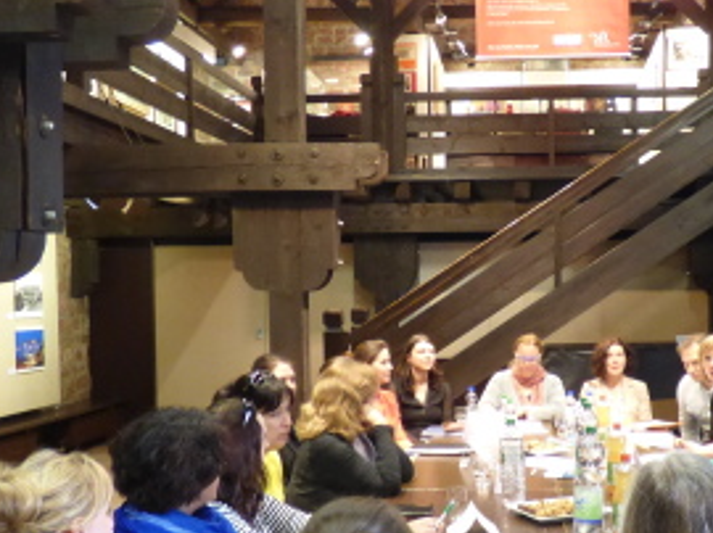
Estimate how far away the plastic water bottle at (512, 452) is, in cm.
424.2
